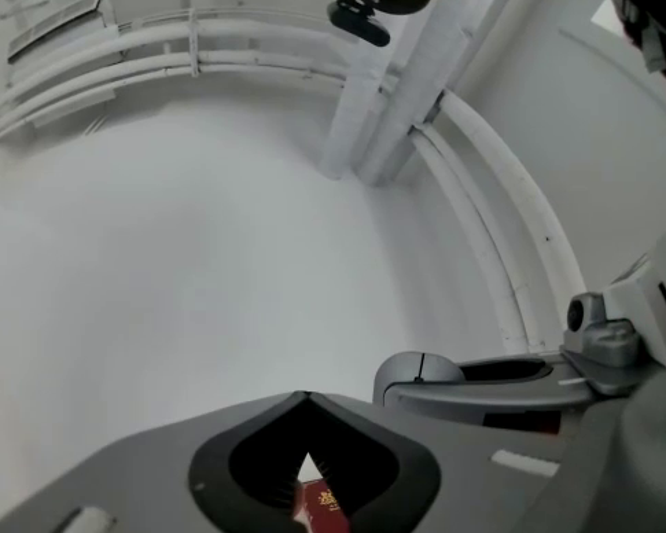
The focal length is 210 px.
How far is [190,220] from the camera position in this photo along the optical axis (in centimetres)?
66.3

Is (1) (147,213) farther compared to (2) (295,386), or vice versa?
(1) (147,213)

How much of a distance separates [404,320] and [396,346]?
110 mm

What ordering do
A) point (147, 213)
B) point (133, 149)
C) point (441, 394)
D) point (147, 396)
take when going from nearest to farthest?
point (441, 394) < point (147, 396) < point (147, 213) < point (133, 149)

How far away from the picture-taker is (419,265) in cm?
91.5

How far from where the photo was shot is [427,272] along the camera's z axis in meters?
0.914

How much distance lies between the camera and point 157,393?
389mm

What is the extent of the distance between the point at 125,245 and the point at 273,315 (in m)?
0.619

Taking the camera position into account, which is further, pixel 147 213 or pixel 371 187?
pixel 371 187

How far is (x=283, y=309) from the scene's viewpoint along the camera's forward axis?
0.627 meters

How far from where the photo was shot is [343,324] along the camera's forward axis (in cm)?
67.0

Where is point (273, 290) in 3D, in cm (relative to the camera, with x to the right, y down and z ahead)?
(-19.0, 7.6, 64.5)

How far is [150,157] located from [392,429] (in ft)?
4.255

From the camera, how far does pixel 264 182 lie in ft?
2.789

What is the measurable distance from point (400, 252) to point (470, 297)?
377 mm

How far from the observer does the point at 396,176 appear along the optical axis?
1.147 meters

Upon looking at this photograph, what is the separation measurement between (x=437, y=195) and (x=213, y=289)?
44.09 inches

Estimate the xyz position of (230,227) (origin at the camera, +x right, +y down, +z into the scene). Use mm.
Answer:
(-371, -151, 698)

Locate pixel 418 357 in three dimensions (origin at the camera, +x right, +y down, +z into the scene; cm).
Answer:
(5.5, 5.7, 12.1)

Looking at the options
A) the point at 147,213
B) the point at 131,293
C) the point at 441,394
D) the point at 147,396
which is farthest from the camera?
the point at 147,213

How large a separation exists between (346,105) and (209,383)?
3.477 ft

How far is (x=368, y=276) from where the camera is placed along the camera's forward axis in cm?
79.1

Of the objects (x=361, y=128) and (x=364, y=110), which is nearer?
(x=364, y=110)
